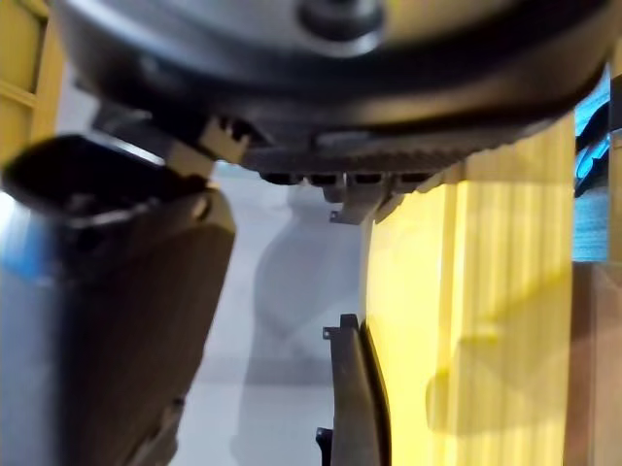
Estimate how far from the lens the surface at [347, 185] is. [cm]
Approximately 10.3cm.
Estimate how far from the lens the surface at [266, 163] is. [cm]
Approximately 6.9cm.
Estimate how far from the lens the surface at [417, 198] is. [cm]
Approximately 14.7cm.
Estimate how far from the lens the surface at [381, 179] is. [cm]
Approximately 8.9cm.
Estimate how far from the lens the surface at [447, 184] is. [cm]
Approximately 10.9cm.
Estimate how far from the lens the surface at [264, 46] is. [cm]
Approximately 4.3cm.
